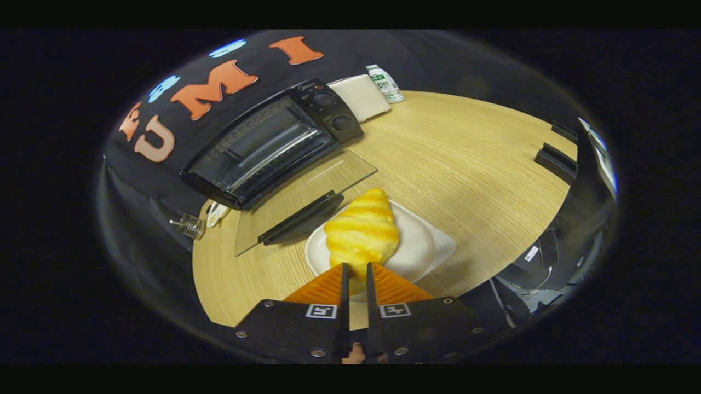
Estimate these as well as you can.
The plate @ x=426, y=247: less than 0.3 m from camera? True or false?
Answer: True
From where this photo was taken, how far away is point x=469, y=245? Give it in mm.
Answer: Point x=469, y=245 sits about 145 mm away.
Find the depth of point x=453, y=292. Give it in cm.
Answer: Estimated at 12.5 cm.
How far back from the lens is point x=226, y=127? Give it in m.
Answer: I'd estimate 0.219 m.
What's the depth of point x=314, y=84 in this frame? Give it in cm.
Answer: Close to 22.9 cm.
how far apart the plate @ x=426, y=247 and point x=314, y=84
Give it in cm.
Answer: Somewhere around 31.4 cm.
